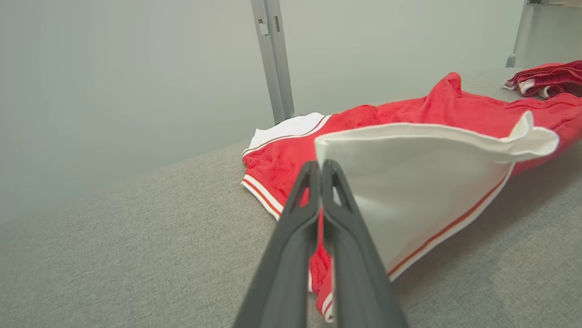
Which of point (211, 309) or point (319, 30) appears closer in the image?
point (211, 309)

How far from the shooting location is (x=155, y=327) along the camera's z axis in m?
0.226

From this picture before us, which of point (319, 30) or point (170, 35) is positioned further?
point (319, 30)

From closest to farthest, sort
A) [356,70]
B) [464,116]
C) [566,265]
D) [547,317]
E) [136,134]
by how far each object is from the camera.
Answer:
[547,317]
[566,265]
[464,116]
[136,134]
[356,70]

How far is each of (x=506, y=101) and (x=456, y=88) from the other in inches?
3.34

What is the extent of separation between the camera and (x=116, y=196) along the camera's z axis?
0.386 m

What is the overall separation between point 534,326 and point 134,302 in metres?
0.303

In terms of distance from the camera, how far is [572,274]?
0.210m

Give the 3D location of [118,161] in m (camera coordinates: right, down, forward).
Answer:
(-0.408, -0.006, 0.709)

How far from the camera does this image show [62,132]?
634 millimetres

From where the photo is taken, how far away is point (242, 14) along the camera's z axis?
659mm

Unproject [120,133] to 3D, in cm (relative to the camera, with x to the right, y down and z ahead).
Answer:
(-39.0, -7.0, 68.1)

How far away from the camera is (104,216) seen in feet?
1.152

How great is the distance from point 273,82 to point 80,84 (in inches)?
16.60

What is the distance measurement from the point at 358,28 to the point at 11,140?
2.805ft

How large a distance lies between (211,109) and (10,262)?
1.620 feet

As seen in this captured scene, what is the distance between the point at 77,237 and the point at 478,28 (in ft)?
3.998

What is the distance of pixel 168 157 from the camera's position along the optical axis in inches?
29.38

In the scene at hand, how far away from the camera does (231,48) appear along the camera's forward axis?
685mm

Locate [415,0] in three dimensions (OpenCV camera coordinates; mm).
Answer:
(369, -485, 812)

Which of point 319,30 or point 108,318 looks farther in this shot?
point 319,30

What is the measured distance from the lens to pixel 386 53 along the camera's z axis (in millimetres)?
859

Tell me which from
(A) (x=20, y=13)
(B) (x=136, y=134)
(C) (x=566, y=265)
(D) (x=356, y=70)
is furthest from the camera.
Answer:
(D) (x=356, y=70)
